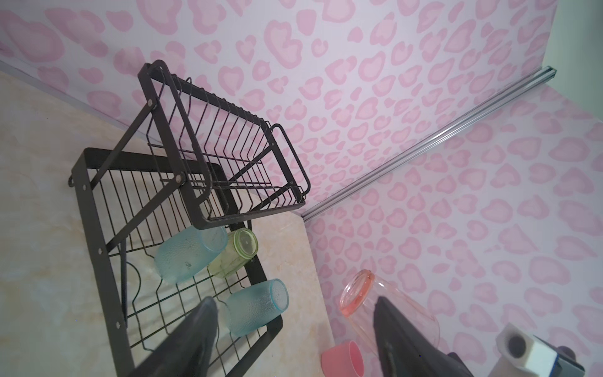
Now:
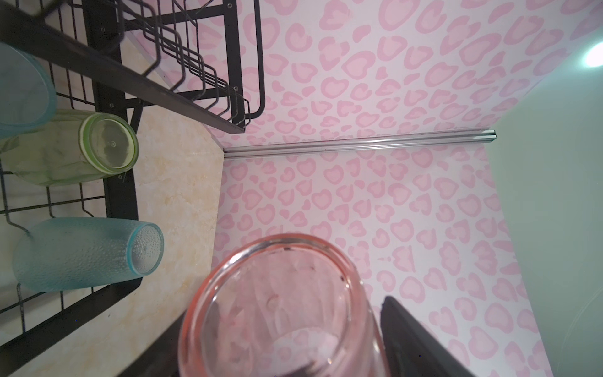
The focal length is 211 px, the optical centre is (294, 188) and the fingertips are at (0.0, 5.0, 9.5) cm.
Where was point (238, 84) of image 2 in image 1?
[291, 179]
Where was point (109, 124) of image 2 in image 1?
[242, 233]
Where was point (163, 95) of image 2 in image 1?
[260, 214]
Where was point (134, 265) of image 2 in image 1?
[277, 304]
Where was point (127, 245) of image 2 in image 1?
[270, 293]
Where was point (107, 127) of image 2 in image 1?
[241, 235]
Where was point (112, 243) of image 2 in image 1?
[262, 295]
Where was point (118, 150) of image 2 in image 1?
[249, 245]
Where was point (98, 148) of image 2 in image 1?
[241, 247]
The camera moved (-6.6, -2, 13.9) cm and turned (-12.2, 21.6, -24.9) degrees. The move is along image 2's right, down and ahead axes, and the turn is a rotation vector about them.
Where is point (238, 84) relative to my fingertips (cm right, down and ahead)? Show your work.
Match in image 1: (291, 179)
Lens distortion: small, but non-square pixels can throw off triangulation
Depth by eye: about 27.4 cm
Right of the camera: about -7.3 cm
Down from the camera: about -12.7 cm
Offset = (right, down, depth) - fingertips = (-7.3, -12.7, 27.4) - (0.0, 5.0, 9.5) = (-7.3, -17.7, 17.9) cm
Would the fingertips close on that exact spot? no
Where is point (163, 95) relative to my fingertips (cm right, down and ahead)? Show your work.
Match in image 1: (260, 214)
Lens distortion: small, but non-square pixels can throw off triangulation
Depth by eye: about 13.1 cm
Right of the camera: about -8.1 cm
Down from the camera: about -5.4 cm
Offset = (right, down, depth) - fingertips = (-8.1, -5.4, 13.1) - (0.0, 5.0, 9.5) = (-8.1, -10.4, 3.6) cm
Would the fingertips close on that exact spot? no
